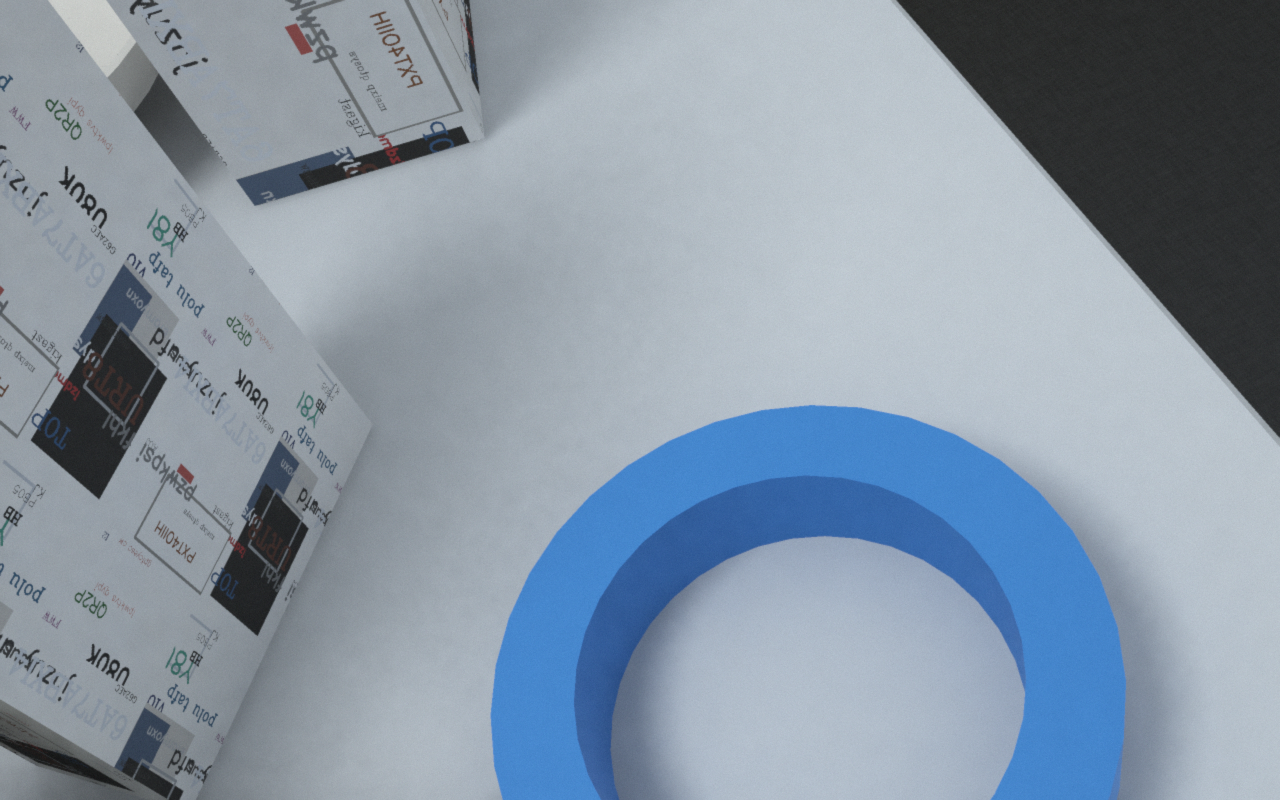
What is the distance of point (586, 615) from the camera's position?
9.92 inches

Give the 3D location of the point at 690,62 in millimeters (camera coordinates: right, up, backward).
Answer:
(13, 86, -358)

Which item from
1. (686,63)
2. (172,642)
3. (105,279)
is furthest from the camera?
(686,63)

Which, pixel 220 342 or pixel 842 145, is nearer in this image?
pixel 220 342

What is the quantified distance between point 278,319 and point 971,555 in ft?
0.46

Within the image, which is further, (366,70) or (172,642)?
(366,70)

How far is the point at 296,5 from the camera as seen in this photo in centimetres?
32.0

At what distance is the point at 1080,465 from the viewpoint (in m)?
0.27

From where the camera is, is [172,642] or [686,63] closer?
[172,642]

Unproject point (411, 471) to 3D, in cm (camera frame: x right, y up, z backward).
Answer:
(-5.0, -1.6, -30.9)

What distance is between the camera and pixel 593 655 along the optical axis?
255 millimetres

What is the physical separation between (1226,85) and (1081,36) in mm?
138

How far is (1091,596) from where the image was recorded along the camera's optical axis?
0.756 feet

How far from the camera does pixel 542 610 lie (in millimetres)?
255

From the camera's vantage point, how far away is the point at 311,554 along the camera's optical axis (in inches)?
11.93

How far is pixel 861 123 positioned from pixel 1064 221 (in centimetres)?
5.6

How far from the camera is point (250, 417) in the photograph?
0.28 m

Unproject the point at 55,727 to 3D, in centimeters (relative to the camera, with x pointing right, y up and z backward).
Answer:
(-9.9, -5.6, -24.0)

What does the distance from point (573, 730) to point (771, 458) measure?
0.06 meters

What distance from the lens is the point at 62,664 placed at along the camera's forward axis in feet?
0.79

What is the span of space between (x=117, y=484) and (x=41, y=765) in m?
0.08

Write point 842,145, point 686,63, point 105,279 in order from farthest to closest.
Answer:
point 686,63, point 842,145, point 105,279

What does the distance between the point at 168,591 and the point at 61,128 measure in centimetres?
8.8
